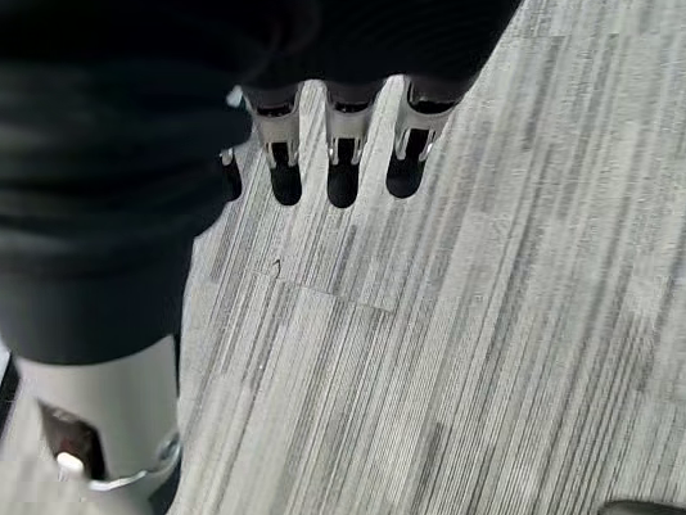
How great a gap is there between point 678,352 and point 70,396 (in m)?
0.60

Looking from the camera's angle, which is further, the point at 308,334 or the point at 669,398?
the point at 308,334

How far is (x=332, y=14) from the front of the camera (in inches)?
3.03

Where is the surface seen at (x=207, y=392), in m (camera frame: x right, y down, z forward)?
(-0.265, 0.263, 0.750)

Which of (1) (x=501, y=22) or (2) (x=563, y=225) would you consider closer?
(1) (x=501, y=22)

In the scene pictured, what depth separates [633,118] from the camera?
1.840 ft

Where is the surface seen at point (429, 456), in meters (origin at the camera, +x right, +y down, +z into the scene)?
(0.122, 0.282, 0.564)

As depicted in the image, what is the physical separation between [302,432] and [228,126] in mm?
663

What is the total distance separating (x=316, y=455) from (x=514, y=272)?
40.8cm

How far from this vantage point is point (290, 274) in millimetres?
727

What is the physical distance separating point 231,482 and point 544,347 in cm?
55.9

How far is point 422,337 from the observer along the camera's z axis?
60.5cm

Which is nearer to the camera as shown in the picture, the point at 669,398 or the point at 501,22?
the point at 501,22

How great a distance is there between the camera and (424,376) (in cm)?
59.1

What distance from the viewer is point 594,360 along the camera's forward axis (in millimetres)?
516

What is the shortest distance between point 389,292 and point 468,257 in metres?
0.12

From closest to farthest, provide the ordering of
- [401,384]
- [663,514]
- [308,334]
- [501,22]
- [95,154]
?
[95,154], [501,22], [663,514], [401,384], [308,334]

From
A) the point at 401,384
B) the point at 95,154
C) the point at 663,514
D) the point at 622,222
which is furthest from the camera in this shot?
the point at 401,384

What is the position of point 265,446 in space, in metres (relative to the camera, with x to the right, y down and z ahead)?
(-0.136, 0.331, 0.673)

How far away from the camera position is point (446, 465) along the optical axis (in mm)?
552

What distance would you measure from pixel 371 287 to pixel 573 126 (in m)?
0.34

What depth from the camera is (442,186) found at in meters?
0.64

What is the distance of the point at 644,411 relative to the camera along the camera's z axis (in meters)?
0.48
